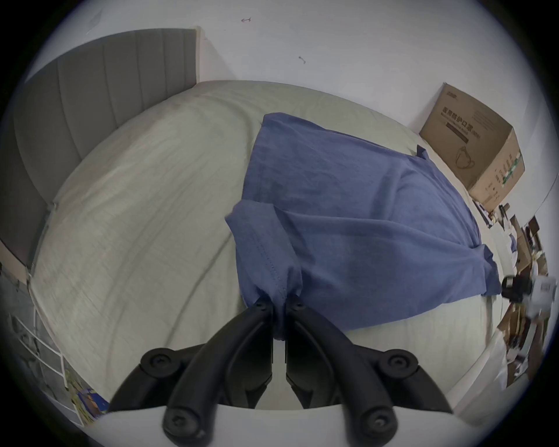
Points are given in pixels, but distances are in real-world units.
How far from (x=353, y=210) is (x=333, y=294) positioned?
112mm

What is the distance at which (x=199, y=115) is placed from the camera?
310mm

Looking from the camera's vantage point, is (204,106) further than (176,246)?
Yes

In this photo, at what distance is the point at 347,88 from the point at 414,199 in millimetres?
867

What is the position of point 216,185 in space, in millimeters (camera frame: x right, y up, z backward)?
(-78, 48, -191)

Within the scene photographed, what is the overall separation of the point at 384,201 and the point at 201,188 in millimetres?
259

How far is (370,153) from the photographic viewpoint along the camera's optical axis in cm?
30.0

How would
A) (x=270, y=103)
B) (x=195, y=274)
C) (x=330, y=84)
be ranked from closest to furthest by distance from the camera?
(x=195, y=274)
(x=270, y=103)
(x=330, y=84)

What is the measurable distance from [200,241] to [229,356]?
0.398 ft

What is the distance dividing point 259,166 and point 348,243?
0.15m

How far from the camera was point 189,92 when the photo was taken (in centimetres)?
47.9

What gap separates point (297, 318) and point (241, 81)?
102.9cm

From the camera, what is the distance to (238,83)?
595mm

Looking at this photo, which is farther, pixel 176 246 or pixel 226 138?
pixel 226 138

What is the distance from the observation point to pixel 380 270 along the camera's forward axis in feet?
0.52

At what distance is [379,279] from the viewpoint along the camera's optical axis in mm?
151

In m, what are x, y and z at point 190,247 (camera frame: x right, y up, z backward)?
(-0.086, -0.022, -0.143)

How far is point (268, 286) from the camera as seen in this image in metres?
0.11

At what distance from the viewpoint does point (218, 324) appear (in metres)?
0.11

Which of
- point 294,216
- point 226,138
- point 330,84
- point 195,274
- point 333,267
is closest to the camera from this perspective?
point 195,274

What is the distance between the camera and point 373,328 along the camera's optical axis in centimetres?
12.6

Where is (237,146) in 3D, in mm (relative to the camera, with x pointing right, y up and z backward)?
(-68, 126, -244)

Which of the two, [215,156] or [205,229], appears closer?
[205,229]
